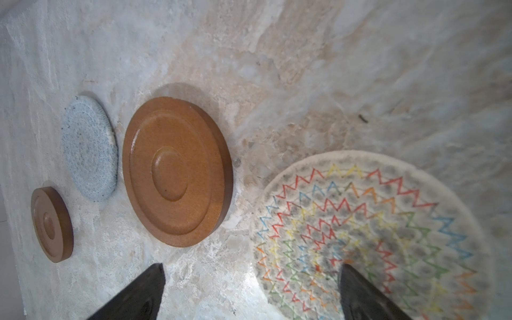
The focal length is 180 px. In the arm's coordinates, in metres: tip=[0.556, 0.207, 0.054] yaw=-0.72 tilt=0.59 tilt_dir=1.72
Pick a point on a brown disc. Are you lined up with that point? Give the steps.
Brown disc: at (176, 159)
Where the gripper would land: (261, 253)
Offset right in the image ≈ -0.069 m
Offset up in the image ≈ 0.056 m
Image right, in the arm's axes = (cos(yaw), sin(yaw)) = (cos(-0.72), sin(-0.72)) = (0.752, -0.659)
Image up, in the arm's axes = (-sin(yaw), cos(yaw)) = (0.659, 0.752)
Move = offset right × image right + offset up × image up = -0.069 × (0.752, -0.659) + 0.056 × (0.659, 0.752) = (-0.015, 0.088) m
Goal = tip + move = (0.556, 0.207) + (-0.015, 0.088) = (0.541, 0.295) m
Distance to move = √((-0.015)² + 0.088²) = 0.089 m
Lined up (within 0.02 m)? 0.089 ≥ 0.02, so no
